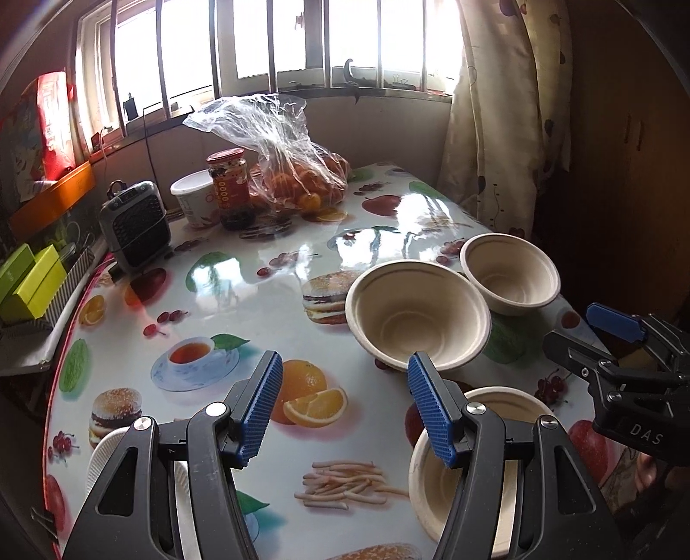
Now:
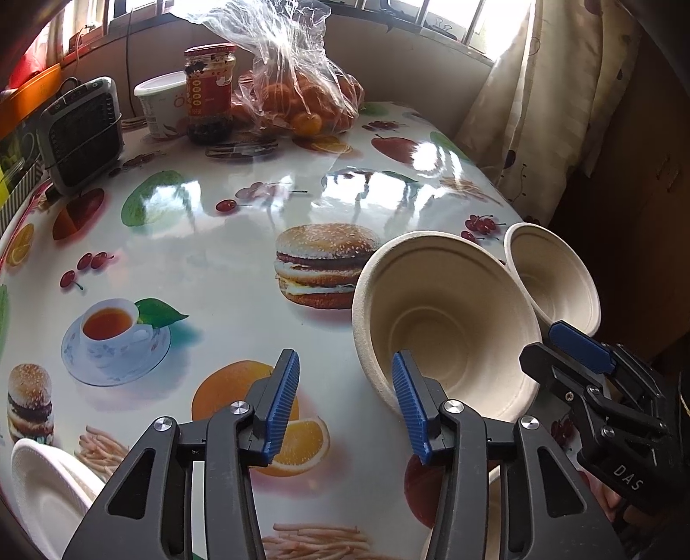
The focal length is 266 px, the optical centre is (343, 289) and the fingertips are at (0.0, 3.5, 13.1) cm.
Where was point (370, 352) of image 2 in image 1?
[367, 342]
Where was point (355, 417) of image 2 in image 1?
[366, 384]
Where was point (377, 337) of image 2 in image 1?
[371, 334]
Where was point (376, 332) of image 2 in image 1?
[369, 331]
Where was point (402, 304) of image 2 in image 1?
[385, 312]
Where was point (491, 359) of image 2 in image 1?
[457, 336]
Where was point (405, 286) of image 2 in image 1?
[383, 300]
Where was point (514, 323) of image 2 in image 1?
[468, 307]
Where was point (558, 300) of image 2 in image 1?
[526, 286]
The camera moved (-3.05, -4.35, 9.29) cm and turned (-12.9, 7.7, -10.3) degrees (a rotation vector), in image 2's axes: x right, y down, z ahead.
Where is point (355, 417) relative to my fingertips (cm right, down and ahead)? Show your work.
Match in image 1: (366, 384)
Lens distortion: small
Without the rotation = (366, 384) rotated by (12.9, -7.7, 10.3) degrees = (319, 320)
Shift in y = 320 - 417 = -97 px
Pixels from centre = 320 - 289 = 31 px
Depth = (focal length * move down - pixels from centre * move ahead) / shift = (266 * (-4.35) - 31 * 9.29) / (-97) = (-1157.1 - 287.99) / (-97) = -1445.09 / (-97) = 14.9 cm
Right of the camera: about 0.8 cm
Down from the camera: about 7.9 cm
Offset = (right, down, depth) - fingertips = (0.8, 7.9, 14.9) - (0.0, 3.5, 13.1) = (0.8, 4.4, 1.8) cm
Between the fingers? no
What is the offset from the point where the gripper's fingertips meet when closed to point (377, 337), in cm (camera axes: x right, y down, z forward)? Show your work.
Match in image 1: (371, 334)
Lens distortion: small
Without the rotation = (371, 334) rotated by (12.9, -7.7, 10.3) degrees = (332, 275)
Shift in y = 275 - 337 = -62 px
Pixels from centre = 275 - 289 = -14 px
Depth = (focal length * move down - pixels from centre * move ahead) / shift = (266 * (-4.35) - (-14) * 9.29) / (-62) = (-1157.1 - (-130.06)) / (-62) = -1027.04 / (-62) = 16.6 cm
Right of the camera = (x - centre x) * depth / focal length = (377 - 343) * 16.6 / 266 = 2.1 cm
Down from the camera = (y - centre y) * depth / focal length = (337 - 289) * 16.6 / 266 = 3.0 cm
Offset = (right, down, depth) - fingertips = (2.1, 3.0, 16.6) - (0.0, 3.5, 13.1) = (2.1, -0.5, 3.5) cm
Between the fingers? no
